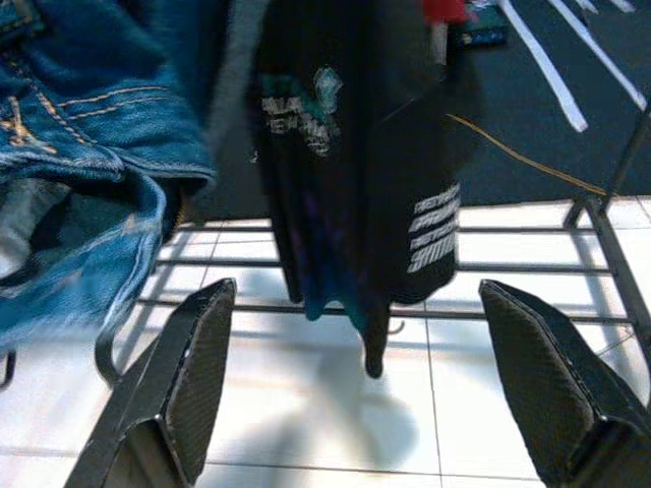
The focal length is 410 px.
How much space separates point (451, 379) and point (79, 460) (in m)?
0.78

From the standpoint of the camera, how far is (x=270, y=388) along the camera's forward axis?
0.82 meters

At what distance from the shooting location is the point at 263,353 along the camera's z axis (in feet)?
2.87

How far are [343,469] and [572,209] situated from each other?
2.517ft

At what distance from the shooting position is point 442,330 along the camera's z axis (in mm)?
835

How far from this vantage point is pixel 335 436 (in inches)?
29.30

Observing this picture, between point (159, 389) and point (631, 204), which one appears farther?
point (631, 204)

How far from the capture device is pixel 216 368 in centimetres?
9.0

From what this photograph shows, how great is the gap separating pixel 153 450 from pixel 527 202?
1122 mm

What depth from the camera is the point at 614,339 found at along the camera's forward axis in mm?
764

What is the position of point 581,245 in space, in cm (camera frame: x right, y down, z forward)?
(56.7, 1.4, 90.8)

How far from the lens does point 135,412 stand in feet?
0.22

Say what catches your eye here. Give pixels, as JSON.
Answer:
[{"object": "black printed shirt", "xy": [356, 153]}]

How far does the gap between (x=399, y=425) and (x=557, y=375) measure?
2.396 feet

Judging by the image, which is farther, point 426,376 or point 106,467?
point 426,376

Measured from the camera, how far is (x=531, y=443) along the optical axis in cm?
8.6

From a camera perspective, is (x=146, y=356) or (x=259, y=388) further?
(x=259, y=388)

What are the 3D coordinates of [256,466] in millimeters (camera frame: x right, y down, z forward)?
(-124, 410, 740)
